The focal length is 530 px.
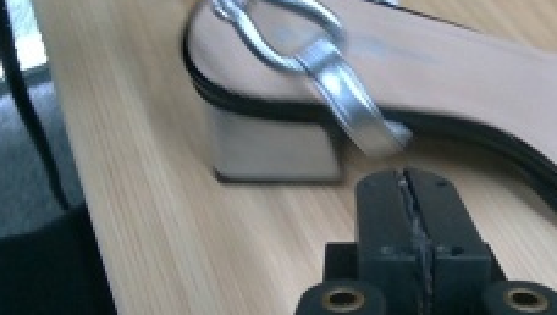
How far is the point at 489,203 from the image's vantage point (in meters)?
0.188

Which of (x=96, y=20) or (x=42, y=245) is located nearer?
(x=96, y=20)

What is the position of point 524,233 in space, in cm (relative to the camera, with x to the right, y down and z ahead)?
(8.9, 2.7, 18.0)

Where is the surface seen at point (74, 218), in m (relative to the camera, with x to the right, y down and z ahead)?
(-0.102, 0.032, 0.286)

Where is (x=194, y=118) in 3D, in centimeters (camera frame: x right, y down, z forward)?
(-3.2, -1.5, 22.0)

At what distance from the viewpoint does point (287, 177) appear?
0.197 meters

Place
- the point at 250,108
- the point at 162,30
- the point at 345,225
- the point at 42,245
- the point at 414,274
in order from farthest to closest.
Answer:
the point at 42,245
the point at 162,30
the point at 345,225
the point at 250,108
the point at 414,274

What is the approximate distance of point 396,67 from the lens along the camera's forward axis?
0.556 ft

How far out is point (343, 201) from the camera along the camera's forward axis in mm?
194

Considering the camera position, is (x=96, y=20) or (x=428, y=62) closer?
(x=428, y=62)

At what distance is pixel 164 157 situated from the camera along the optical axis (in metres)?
0.211

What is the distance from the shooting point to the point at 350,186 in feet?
0.646

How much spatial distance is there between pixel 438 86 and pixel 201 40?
76 millimetres

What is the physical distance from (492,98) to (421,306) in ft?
0.399

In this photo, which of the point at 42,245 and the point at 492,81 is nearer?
the point at 492,81

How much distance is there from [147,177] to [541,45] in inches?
7.03

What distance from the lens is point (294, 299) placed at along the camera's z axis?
6.90 inches

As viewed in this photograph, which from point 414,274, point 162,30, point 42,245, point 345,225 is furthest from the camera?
point 42,245

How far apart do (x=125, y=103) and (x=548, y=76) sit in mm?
168

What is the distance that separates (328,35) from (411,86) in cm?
4.0

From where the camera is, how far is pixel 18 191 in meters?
0.960

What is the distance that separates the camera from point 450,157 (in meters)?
0.201

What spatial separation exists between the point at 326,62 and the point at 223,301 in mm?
86
